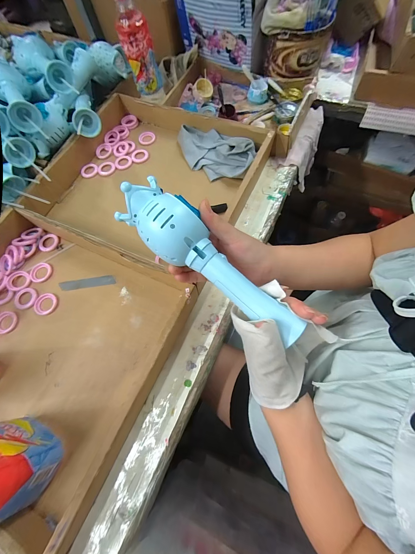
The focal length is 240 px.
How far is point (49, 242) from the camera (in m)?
0.443
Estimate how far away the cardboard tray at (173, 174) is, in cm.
46.8
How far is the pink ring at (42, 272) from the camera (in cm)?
42.2
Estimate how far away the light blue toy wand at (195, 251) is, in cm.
24.8
